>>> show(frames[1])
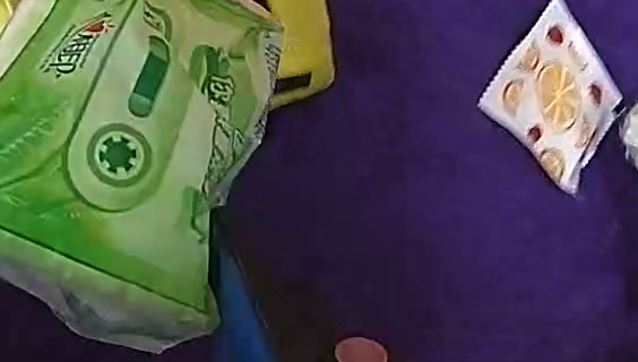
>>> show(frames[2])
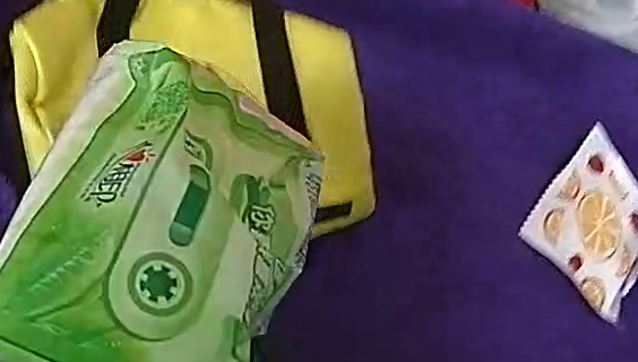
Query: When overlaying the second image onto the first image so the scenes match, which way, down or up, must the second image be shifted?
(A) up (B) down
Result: (A) up
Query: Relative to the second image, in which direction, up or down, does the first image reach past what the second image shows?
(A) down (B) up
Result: (A) down
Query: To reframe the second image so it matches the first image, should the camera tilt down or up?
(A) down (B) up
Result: (A) down
